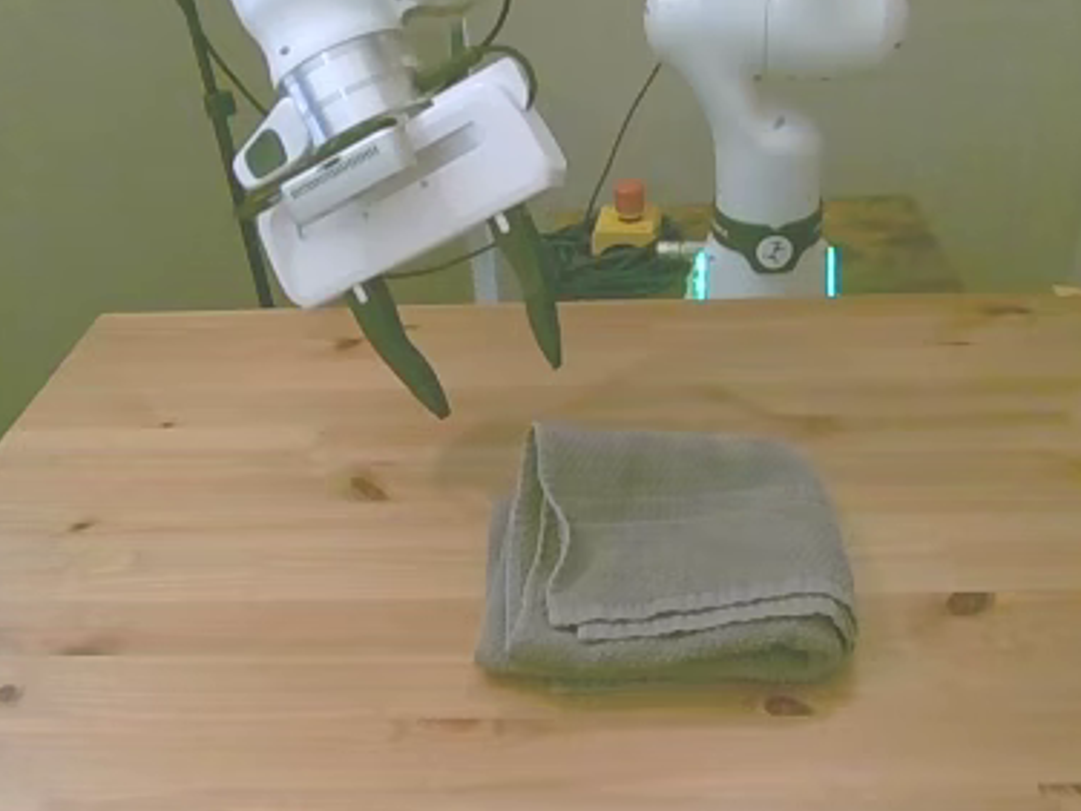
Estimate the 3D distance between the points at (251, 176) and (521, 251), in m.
0.173
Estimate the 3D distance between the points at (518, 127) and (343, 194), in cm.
12.4
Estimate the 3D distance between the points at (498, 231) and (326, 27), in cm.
15.2
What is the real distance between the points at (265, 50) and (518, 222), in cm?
18.0
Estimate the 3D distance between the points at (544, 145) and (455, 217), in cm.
6.9
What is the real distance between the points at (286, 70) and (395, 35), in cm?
6.7
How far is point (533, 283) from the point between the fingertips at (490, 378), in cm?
7.0
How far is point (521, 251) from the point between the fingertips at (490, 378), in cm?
8.7
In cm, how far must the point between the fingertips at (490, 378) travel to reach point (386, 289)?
8.9
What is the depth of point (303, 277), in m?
0.721
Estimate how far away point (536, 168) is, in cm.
66.1
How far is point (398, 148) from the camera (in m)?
0.681
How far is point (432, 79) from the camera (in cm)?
67.8
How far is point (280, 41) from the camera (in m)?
0.661
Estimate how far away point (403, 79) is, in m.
0.672
